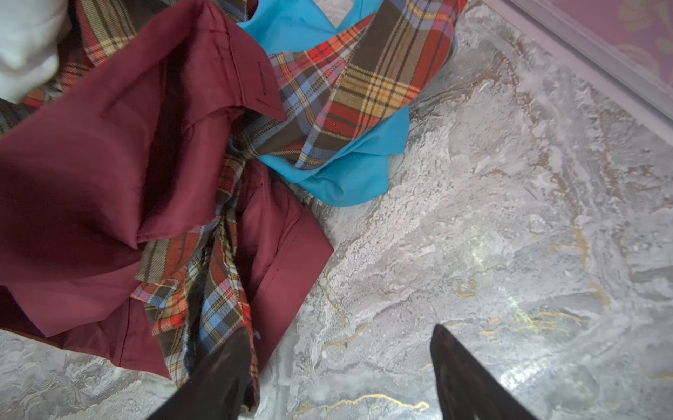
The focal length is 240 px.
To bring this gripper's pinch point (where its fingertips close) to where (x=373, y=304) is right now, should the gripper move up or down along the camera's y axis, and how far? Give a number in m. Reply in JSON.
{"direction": "down", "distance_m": 0.026}

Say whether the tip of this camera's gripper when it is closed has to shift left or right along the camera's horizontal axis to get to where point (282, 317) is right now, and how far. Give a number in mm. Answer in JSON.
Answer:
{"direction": "left", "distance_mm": 45}

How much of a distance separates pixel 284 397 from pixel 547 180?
262mm

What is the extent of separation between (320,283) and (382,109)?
14.1cm

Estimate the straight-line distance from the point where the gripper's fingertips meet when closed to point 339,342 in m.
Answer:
0.12

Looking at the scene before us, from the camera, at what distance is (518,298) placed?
16.1 cm

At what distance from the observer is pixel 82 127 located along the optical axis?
0.09 meters

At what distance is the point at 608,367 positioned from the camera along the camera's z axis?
143 millimetres

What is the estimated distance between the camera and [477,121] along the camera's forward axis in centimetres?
18.3

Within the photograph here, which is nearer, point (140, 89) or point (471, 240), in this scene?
point (140, 89)

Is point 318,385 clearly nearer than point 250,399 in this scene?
No

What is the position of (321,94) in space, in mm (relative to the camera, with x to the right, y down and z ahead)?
(-12, -76, 174)

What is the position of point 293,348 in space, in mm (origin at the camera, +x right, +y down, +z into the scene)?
(-39, 119, 208)

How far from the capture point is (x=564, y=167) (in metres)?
0.16

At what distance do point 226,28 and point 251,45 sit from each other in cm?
2.6

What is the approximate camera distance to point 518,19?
189 mm

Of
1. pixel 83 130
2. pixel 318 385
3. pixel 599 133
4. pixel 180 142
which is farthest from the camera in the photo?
pixel 318 385

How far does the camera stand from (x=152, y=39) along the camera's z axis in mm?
101

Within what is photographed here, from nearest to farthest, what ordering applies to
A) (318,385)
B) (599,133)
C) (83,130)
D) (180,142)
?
(83,130) < (180,142) < (599,133) < (318,385)

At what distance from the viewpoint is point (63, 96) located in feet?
0.27

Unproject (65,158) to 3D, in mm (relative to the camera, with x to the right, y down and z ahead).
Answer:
(-113, -18, 98)

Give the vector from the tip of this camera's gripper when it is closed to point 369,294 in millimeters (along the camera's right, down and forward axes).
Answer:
(27, 19, 99)

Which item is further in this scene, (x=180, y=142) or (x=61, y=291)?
(x=61, y=291)

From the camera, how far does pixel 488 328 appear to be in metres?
0.16

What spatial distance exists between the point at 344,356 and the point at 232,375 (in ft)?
0.45

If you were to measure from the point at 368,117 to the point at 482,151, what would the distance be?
0.09m

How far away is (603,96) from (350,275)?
0.705ft
